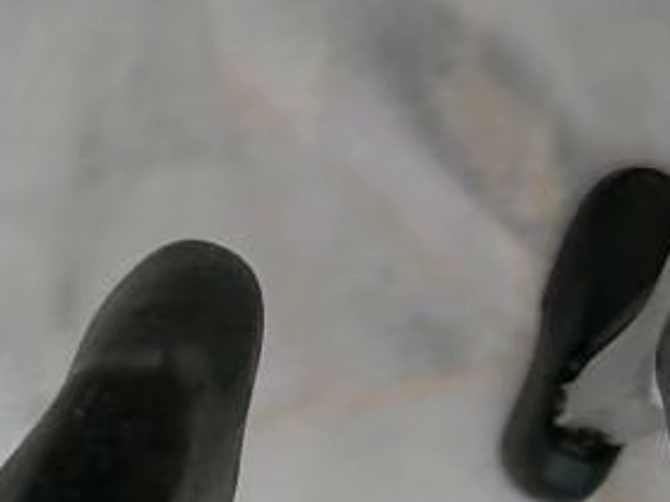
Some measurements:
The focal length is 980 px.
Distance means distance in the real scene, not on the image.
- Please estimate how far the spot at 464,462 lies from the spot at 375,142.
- My estimate is 196mm.
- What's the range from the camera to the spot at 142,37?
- The camera is 590mm from the spot at 142,37.
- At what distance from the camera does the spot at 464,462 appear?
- It's roughly 574mm from the lens.
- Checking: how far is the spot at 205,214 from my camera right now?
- It's roughly 586mm from the lens.
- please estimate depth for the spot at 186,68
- Close to 588mm.
